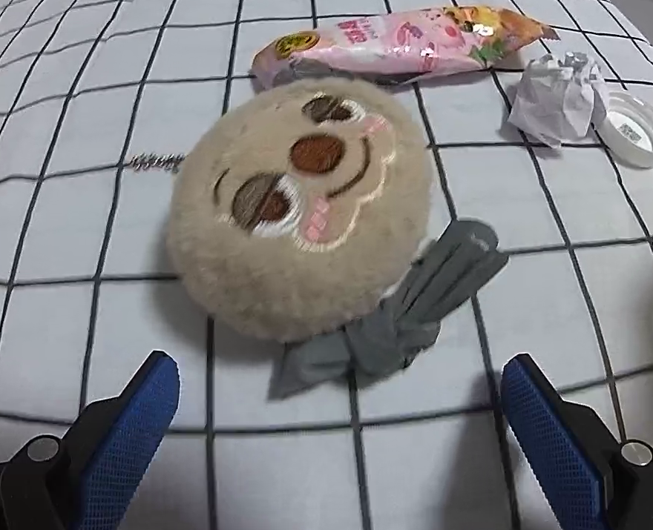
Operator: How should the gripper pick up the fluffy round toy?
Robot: Close the jaws gently around its soft sides and lift slowly, so it isn't squashed too hard.
Operator: Is the grey knotted rag at [401, 325] in front of the crumpled white paper at [556, 95], as seen from the camera?
Robot: yes
Operator: Tell me how far into the scene the pink snack wrapper at [401, 44] sits, measured from the camera.
Robot: approximately 159 millimeters
Operator: What distance is there between the grey knotted rag at [401, 325] and the pink snack wrapper at [401, 44]?
Robot: approximately 112 millimeters
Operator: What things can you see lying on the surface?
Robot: A plush face, grey knotted cloth, pink wrapper, crumpled paper, round white object
Operator: In terms of distance to the camera, which is greater: the surface at [222, 153] or the surface at [493, 164]?
Robot: the surface at [493, 164]
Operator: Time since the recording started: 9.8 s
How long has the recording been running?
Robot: The recording has been running for 9.8 s.
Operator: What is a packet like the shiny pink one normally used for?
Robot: A packet like that normally holds a snack or sweet and keeps it fresh.
